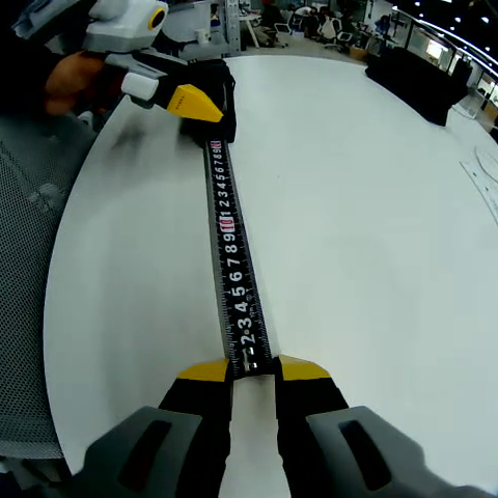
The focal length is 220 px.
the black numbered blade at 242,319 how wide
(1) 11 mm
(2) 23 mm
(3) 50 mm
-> 2
